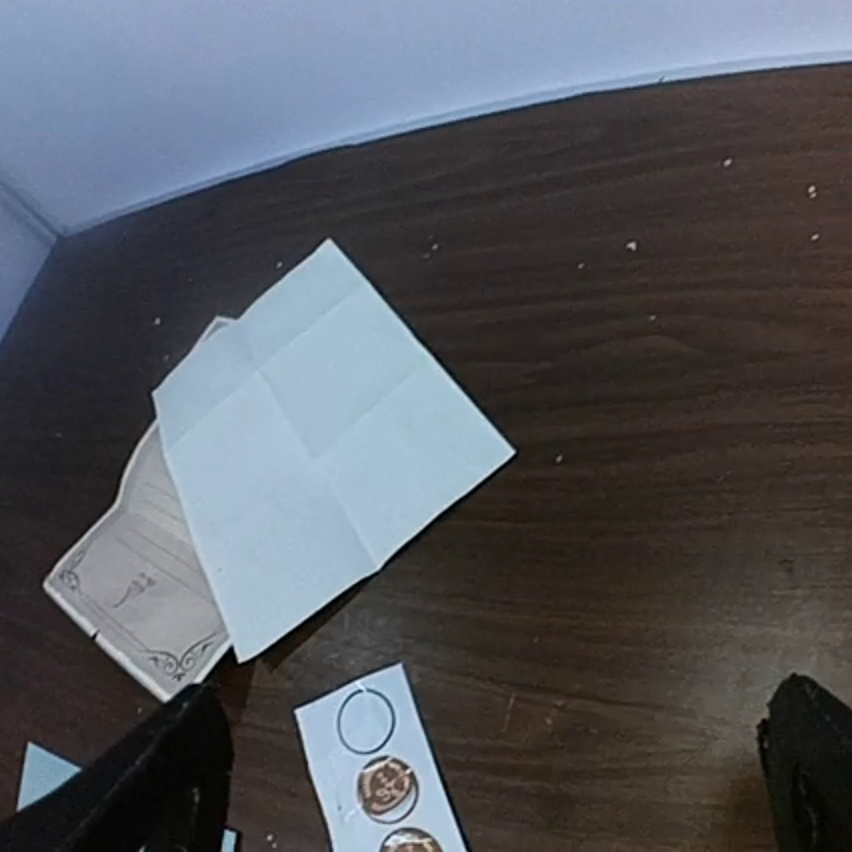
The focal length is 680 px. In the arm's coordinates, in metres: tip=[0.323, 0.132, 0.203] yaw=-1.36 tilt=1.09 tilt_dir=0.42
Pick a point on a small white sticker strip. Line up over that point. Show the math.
Small white sticker strip: at (383, 797)
Where the gripper would land: (680, 762)
Gap right in the image ≈ -0.135 m
Gap up in the image ≈ -0.010 m
Image right, in the arm's axes = (cos(yaw), sin(yaw)) = (cos(-1.36), sin(-1.36)) = (0.209, -0.978)
Image up, in the arm's axes = (-sin(yaw), cos(yaw)) = (0.978, 0.209)
Move = gap right × image right + gap up × image up = -0.135 × (0.209, -0.978) + (-0.010) × (0.978, 0.209) = (-0.038, 0.130) m
Target = tip + move = (0.323, 0.132) + (-0.038, 0.130) = (0.285, 0.262) m
Length of the move = √((-0.038)² + 0.130²) = 0.135 m
Lined up before moving (within 0.02 m)? 0.135 ≥ 0.02, so no
